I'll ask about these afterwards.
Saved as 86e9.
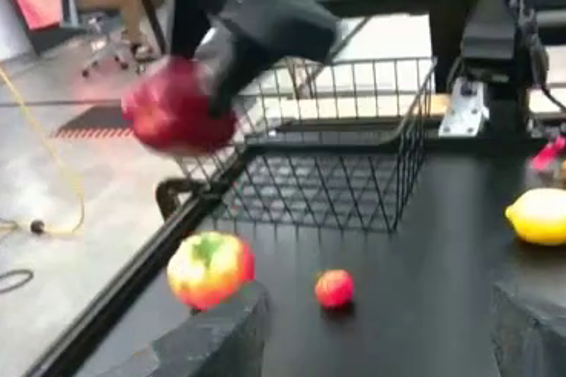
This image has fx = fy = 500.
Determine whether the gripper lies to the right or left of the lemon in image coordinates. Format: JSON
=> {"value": "left"}
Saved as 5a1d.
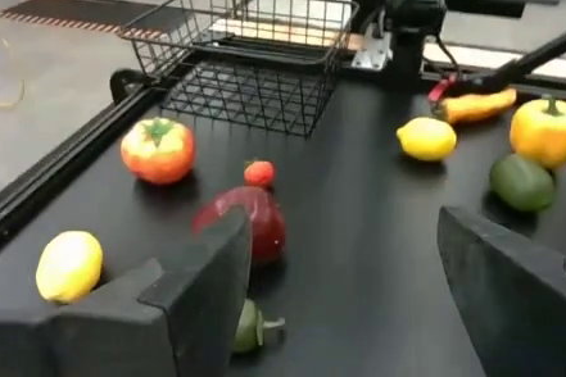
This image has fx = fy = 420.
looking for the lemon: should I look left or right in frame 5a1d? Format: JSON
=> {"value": "right"}
